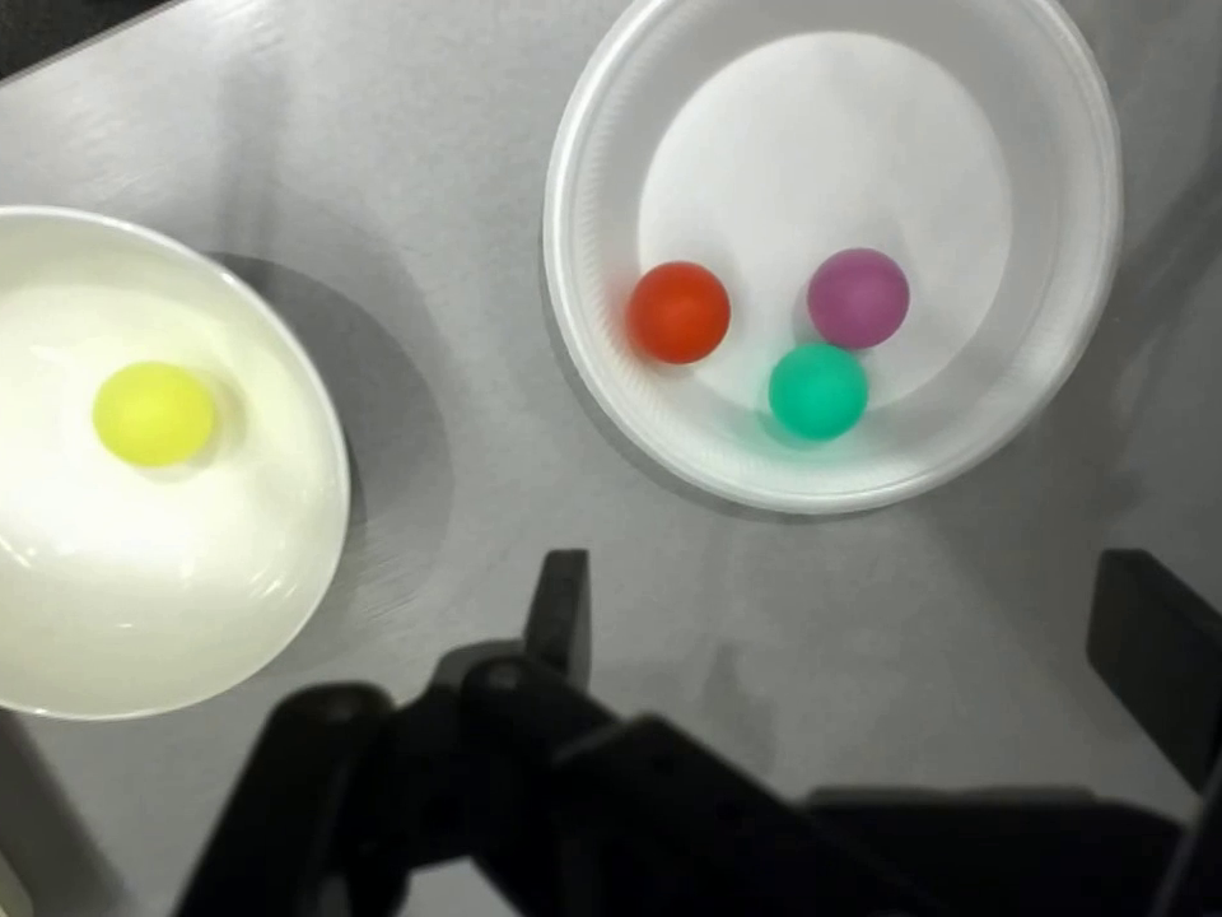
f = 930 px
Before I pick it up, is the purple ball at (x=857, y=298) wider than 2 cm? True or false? True.
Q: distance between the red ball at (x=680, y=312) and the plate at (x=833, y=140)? About 9 cm.
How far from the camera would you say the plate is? About 37 cm.
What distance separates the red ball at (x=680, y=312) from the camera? About 35 cm.
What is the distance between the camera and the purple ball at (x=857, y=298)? About 35 cm.
